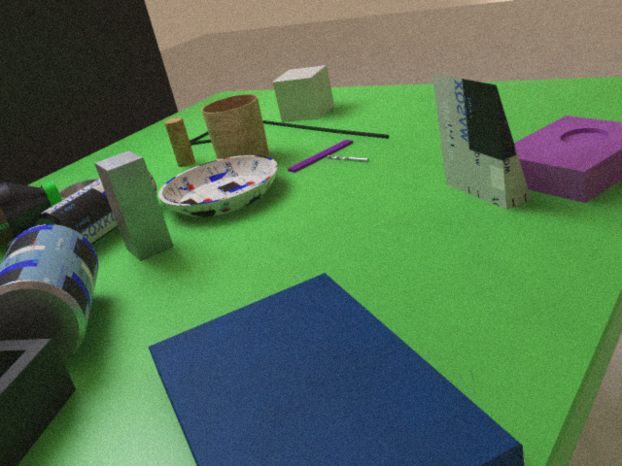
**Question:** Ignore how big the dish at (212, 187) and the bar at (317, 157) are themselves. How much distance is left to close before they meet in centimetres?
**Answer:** 2.3 cm

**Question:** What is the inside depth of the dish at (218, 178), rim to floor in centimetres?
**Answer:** 1.8 cm

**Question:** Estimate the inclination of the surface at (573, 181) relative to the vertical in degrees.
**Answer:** 0°

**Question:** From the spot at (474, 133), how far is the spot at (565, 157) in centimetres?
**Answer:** 8.0 cm

